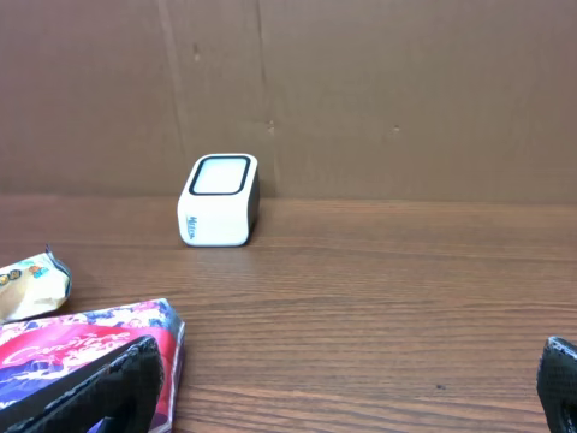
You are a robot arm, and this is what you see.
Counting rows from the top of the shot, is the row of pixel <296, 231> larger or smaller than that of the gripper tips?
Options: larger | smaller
smaller

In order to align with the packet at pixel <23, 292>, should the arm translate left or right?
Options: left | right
left

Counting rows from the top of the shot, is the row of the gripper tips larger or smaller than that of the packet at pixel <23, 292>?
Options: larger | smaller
larger

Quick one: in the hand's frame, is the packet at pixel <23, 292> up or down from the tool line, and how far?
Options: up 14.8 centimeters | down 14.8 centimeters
down 14.8 centimeters

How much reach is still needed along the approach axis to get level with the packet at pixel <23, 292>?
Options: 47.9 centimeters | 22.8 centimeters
22.8 centimeters

